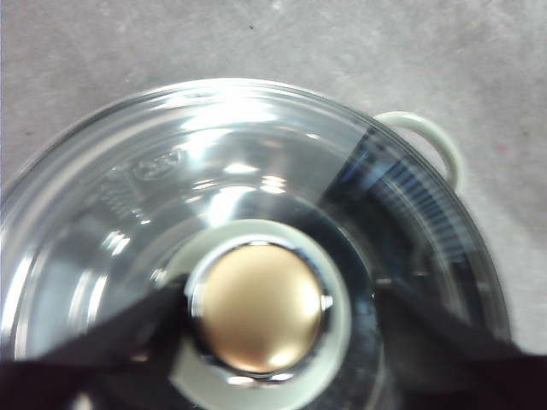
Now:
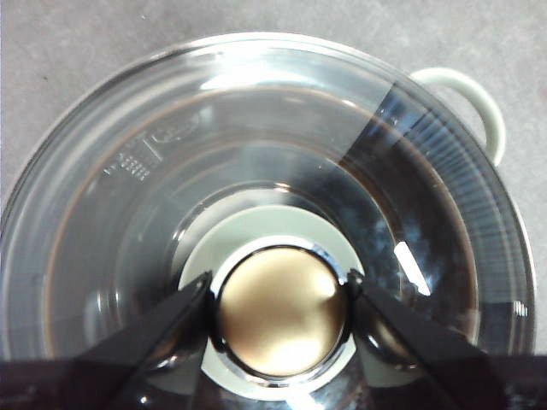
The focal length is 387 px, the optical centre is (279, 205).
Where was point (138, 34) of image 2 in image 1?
[123, 95]
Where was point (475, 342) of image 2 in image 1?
hidden
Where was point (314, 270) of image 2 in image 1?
moved
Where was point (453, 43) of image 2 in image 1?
[410, 106]
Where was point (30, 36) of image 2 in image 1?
[17, 96]
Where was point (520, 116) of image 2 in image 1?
[477, 167]
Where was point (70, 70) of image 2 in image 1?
[54, 126]
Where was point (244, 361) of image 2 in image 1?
moved
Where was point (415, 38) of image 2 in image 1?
[377, 101]
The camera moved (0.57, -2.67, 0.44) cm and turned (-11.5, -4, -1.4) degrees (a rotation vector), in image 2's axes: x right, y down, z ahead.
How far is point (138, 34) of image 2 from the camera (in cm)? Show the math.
In image 1: (123, 95)
Lens distortion: small
Corrected for the turn = (123, 95) rotated by (11.5, 4, 1.4) degrees = (146, 5)
Shift in y = 5 - 34 = -29 px
Pixels from centre = 5 - 205 = -200 px
Depth = (focal length * move down - pixels from centre * move ahead) / shift = (387 * (-2.67) - (-200) * 0.44) / (-29) = (-1033.29 - (-88)) / (-29) = -945.29 / (-29) = 32.6 cm
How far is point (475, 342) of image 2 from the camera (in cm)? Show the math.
In image 1: hidden, so can't triangulate
Estimated depth ≈ 18.4 cm
